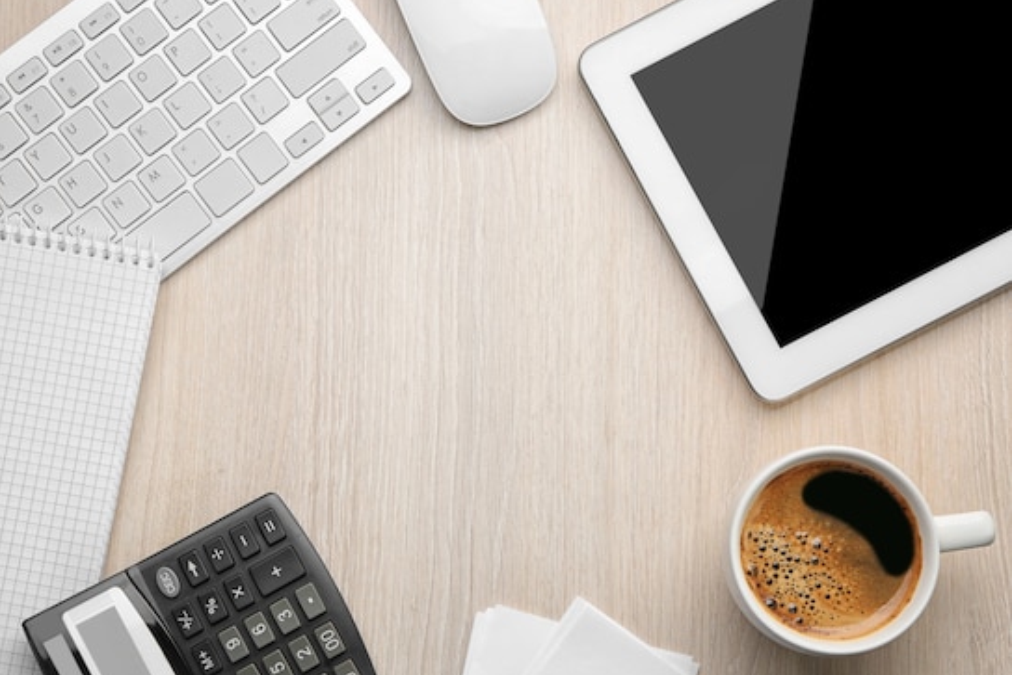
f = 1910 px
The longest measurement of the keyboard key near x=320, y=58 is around 3.9 centimetres.
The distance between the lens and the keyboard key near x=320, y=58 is 82.8 centimetres.
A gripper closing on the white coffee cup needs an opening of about 8.6 centimetres.
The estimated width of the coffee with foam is 7.6 centimetres.
